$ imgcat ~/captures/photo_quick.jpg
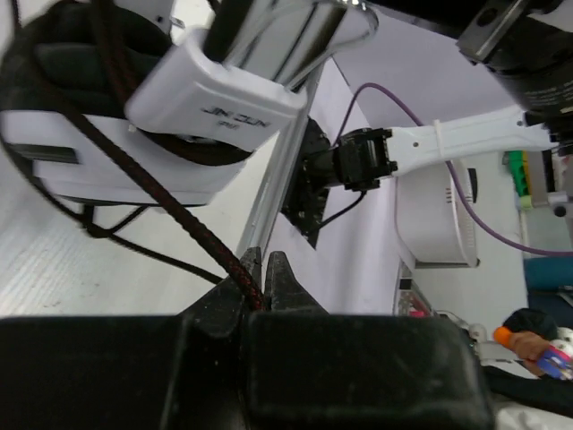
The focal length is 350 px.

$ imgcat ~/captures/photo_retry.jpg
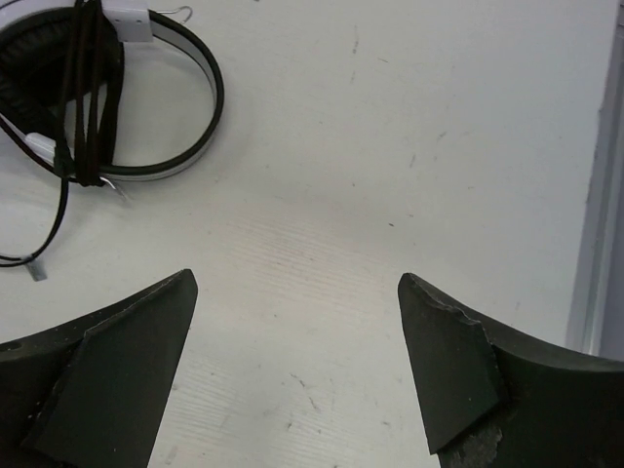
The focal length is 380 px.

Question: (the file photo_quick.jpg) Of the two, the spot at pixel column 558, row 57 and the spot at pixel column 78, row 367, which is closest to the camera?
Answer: Going with the spot at pixel column 78, row 367.

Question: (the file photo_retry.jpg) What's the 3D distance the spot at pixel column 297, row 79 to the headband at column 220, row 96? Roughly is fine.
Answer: Looks like 9 cm.

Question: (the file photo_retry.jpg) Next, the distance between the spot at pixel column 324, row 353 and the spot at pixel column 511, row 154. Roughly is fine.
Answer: About 27 cm, straight-line.

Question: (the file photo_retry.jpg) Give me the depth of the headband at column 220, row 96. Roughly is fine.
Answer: Estimated at 32 cm.

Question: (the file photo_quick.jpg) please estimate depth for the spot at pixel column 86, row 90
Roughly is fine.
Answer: It's 14 cm away.

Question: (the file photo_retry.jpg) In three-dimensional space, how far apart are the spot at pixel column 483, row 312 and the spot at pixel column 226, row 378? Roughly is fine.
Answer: About 24 cm, straight-line.

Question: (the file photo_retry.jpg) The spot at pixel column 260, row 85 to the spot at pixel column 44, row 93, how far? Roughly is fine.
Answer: My estimate is 18 cm.

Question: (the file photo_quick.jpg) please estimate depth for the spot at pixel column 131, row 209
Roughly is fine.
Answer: Roughly 33 cm.

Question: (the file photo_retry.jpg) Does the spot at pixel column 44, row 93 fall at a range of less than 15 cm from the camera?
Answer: no

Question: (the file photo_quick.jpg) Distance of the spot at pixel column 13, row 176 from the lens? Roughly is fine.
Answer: 26 cm from the camera.

